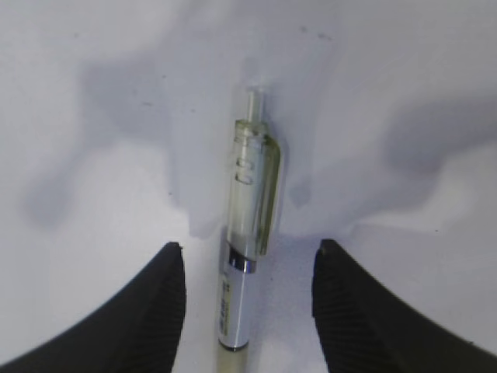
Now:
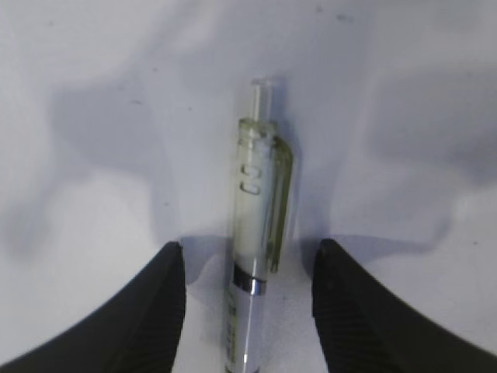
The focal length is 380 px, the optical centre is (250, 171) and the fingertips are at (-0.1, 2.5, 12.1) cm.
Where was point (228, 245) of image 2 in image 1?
[223, 228]
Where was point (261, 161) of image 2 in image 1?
[253, 156]
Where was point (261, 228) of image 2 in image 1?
[252, 215]
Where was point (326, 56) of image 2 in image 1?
[310, 68]
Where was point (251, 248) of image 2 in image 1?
[244, 231]
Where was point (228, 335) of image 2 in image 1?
[222, 309]
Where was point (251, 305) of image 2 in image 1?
[243, 283]
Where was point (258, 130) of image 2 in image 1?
[252, 130]
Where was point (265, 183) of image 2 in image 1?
[256, 175]
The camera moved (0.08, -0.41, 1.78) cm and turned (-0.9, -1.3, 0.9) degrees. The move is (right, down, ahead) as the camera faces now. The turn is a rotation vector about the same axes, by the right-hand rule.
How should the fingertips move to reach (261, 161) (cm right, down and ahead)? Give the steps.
In image 1: (253, 156)
Lens distortion: small
With the camera's turn undone = (253, 156) rotated by (0.9, 1.3, -0.9) degrees = (261, 150)
Shift in y = 150 - 161 = -11 px
Pixels from centre = 150 - 171 = -21 px
Depth = (focal length · move down - pixels from centre · move ahead) / shift = (380 · (-0.41) - (-21) · 1.78) / (-11) = (-155.8 - (-37.38)) / (-11) = -118.42 / (-11) = 10.8 cm
Right of the camera = (x - centre x) · depth / focal length = (261 - 250) · 10.8 / 380 = 0.3 cm
Down from the camera = (y - centre y) · depth / focal length = (161 - 171) · 10.8 / 380 = -0.3 cm
Offset = (right, down, depth) - fingertips = (0.3, -0.3, 10.8) - (-0.1, 2.5, 12.1) = (0.4, -2.8, -1.3) cm
Between the fingers? no
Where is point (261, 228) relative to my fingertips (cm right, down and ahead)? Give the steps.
In image 1: (252, 215)
Lens distortion: small
With the camera's turn undone = (252, 215) rotated by (0.9, 1.3, -0.9) degrees = (261, 209)
Shift in y = 209 - 228 = -19 px
Pixels from centre = 209 - 171 = 38 px
Depth = (focal length · move down - pixels from centre · move ahead) / shift = (380 · (-0.41) - 38 · 1.78) / (-19) = (-155.8 - 67.64) / (-19) = -223.44 / (-19) = 11.8 cm
Right of the camera = (x - centre x) · depth / focal length = (261 - 250) · 11.8 / 380 = 0.3 cm
Down from the camera = (y - centre y) · depth / focal length = (228 - 171) · 11.8 / 380 = 1.8 cm
Offset = (right, down, depth) - fingertips = (0.3, 1.8, 11.8) - (-0.1, 2.5, 12.1) = (0.4, -0.7, -0.3) cm
Between the fingers? yes
